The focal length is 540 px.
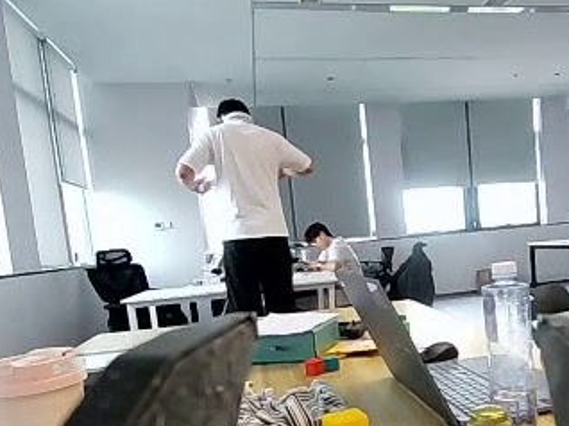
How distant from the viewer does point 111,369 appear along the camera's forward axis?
7.2 centimetres

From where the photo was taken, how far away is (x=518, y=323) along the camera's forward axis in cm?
62.3

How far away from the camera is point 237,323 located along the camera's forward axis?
9.4 centimetres

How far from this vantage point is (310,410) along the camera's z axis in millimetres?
714

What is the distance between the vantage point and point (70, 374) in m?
0.58

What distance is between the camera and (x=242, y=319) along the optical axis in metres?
0.10

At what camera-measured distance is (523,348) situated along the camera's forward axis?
0.62m

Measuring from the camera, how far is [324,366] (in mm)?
1062
